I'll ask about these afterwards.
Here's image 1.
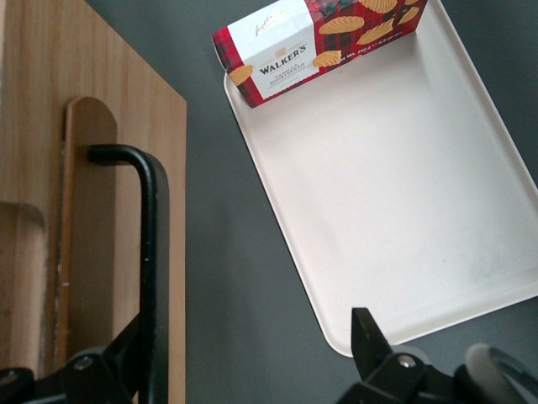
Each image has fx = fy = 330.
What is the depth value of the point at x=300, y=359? 15.0 in
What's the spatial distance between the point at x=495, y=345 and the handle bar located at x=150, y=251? 15.3 in
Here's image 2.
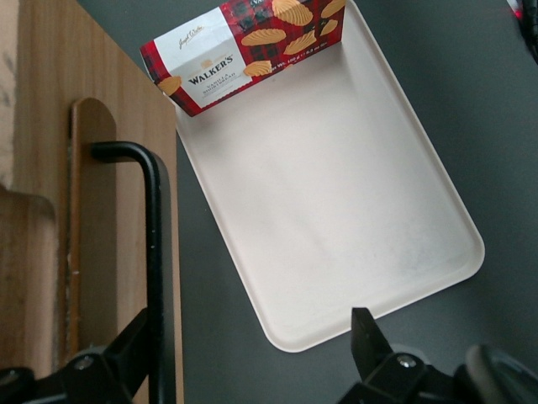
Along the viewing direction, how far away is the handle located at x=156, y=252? 5.1 in
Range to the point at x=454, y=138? 15.0 in
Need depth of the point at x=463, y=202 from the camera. 14.7 in
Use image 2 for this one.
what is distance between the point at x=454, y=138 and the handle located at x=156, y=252 14.8 in
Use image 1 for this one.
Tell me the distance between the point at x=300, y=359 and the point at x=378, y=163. 9.8 in
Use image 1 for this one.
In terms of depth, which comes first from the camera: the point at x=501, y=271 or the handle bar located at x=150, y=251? the handle bar located at x=150, y=251
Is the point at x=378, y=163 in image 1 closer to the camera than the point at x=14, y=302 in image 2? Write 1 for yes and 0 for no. 0
